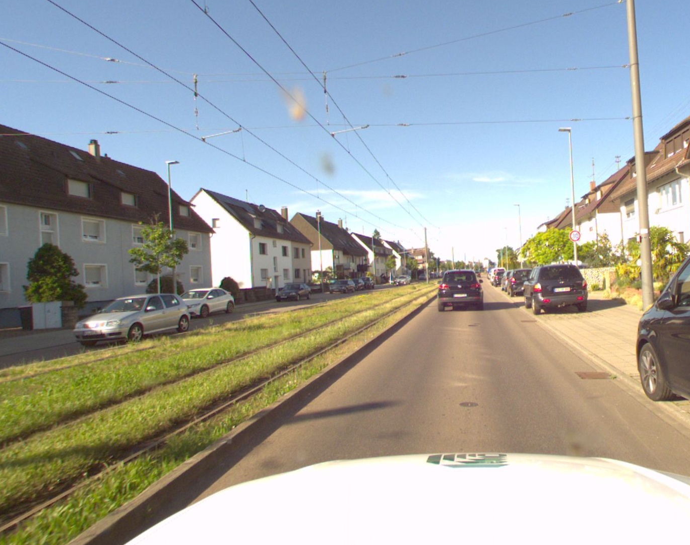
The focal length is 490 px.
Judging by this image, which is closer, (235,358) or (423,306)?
(235,358)

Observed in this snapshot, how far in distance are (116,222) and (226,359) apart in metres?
29.2

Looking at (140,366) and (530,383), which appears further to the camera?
(140,366)

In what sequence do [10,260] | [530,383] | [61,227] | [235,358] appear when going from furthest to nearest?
1. [61,227]
2. [10,260]
3. [235,358]
4. [530,383]

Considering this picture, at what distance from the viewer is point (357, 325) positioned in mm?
15026

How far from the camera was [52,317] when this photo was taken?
24.6 metres

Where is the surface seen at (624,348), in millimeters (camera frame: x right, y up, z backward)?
(5253, -1428, -8263)

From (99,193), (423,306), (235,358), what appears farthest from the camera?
(99,193)

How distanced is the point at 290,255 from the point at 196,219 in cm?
1939

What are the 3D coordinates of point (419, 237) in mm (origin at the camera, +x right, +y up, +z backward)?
(9751, 4270, -60979)

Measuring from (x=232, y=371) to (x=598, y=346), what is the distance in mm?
6685

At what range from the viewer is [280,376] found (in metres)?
7.97

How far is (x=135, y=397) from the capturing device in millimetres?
7604

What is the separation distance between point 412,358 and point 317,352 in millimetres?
2184

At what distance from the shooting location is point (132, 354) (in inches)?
481

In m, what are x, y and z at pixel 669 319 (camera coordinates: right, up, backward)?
(3.30, -0.48, -4.38)

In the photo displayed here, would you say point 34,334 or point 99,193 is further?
point 99,193

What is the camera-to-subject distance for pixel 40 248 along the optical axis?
30826 millimetres

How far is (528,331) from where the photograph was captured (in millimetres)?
11946

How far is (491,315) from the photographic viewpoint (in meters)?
16.7

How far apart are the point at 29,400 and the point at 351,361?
4320mm

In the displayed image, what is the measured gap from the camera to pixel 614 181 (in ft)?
135

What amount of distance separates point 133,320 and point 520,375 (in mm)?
13002
